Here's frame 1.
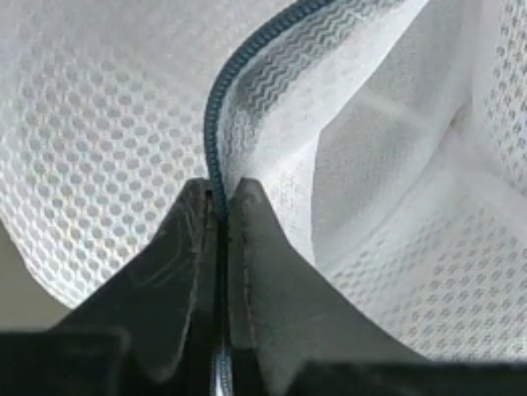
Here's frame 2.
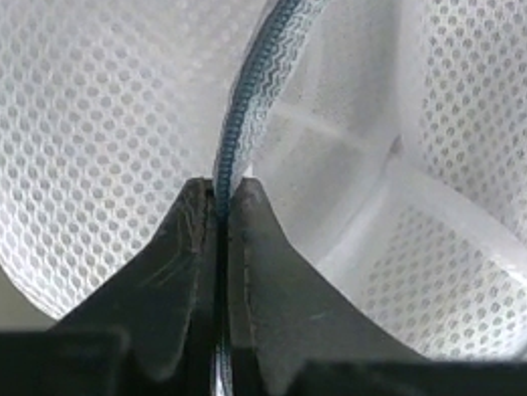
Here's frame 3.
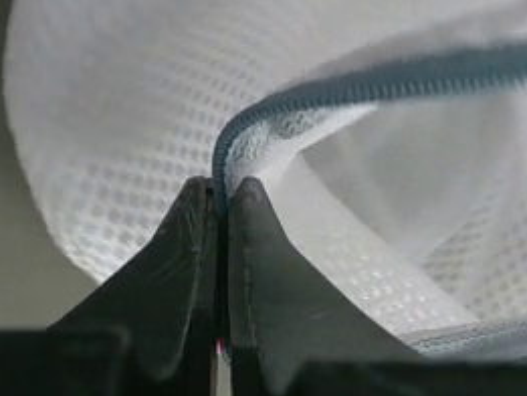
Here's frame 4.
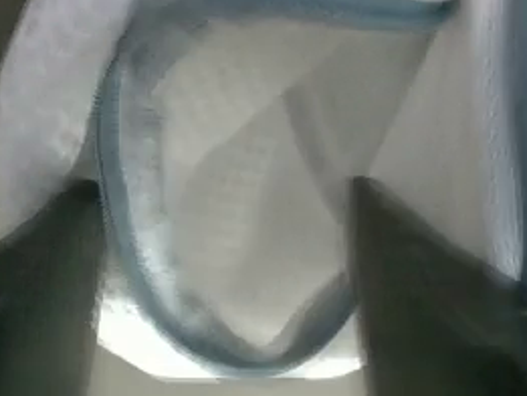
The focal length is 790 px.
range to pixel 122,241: 5.0 in
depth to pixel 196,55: 4.6 in
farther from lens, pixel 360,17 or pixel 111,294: pixel 111,294
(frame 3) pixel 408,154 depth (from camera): 7.7 in
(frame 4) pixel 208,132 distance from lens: 5.1 in
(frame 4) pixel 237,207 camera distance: 5.7 in
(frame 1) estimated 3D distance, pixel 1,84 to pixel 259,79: 2.4 in
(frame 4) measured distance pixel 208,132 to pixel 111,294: 1.2 in
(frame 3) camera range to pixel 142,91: 5.8 in
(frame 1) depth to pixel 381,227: 8.0 in
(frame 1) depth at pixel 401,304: 7.7 in
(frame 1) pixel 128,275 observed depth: 3.9 in
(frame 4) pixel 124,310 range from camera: 5.3 in
